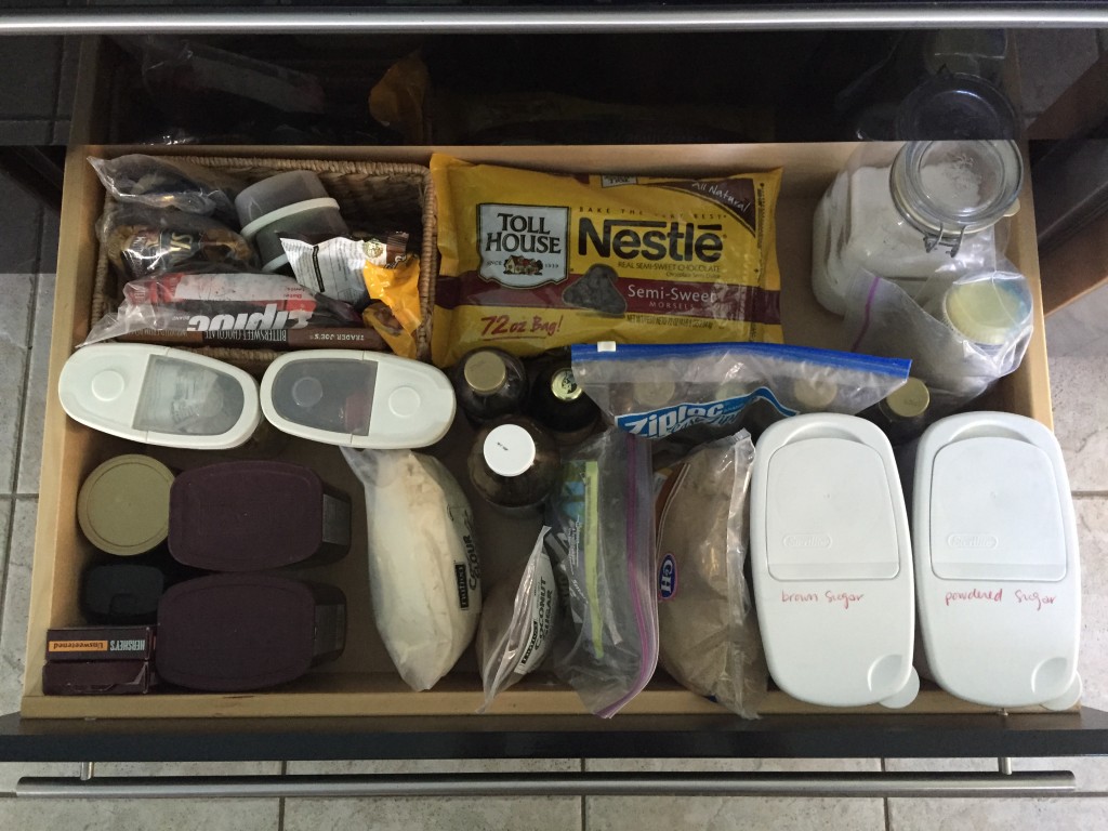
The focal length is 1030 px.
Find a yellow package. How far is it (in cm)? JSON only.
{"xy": [601, 261], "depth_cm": 91.7}
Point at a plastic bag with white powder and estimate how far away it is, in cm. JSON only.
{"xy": [420, 561], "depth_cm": 82.9}
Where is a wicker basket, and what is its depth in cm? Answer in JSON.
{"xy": [356, 206], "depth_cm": 95.4}
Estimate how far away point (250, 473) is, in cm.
81.6
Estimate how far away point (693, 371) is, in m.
0.825
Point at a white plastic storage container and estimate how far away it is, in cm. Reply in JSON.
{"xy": [998, 561], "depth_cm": 75.2}
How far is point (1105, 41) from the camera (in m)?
0.649
